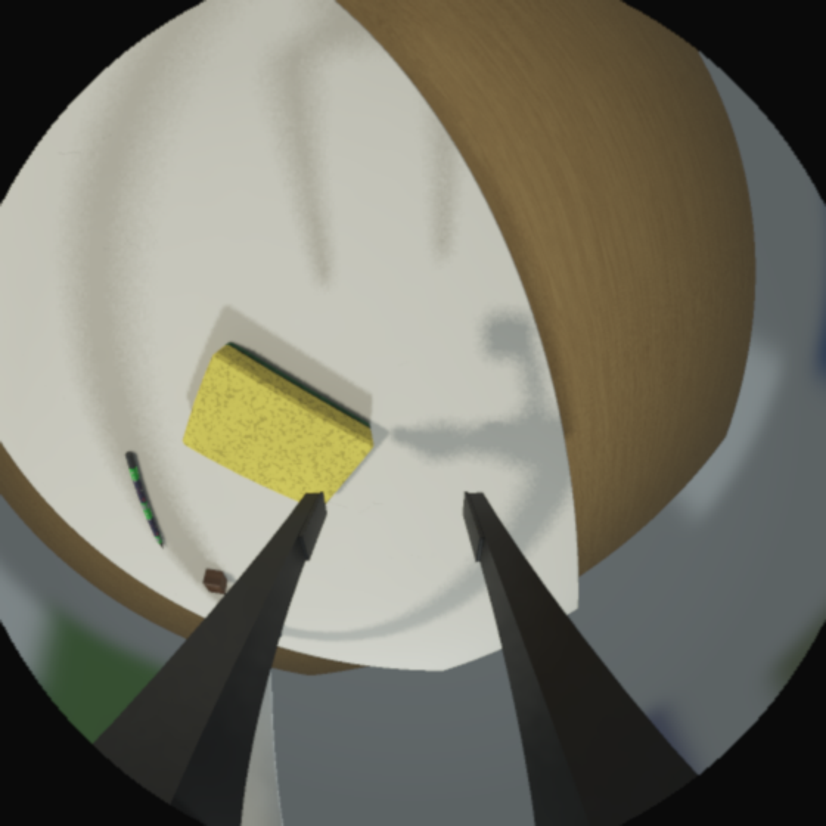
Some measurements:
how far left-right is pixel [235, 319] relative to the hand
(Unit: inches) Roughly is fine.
Around 4 inches left.
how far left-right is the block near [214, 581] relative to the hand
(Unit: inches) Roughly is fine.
Around 9 inches left.
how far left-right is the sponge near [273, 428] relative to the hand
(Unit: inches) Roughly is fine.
Around 3 inches left.
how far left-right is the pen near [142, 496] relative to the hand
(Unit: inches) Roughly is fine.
Around 9 inches left.
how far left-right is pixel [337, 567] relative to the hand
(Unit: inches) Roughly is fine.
Around 3 inches left.
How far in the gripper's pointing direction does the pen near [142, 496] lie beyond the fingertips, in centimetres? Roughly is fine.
Approximately 5 centimetres.
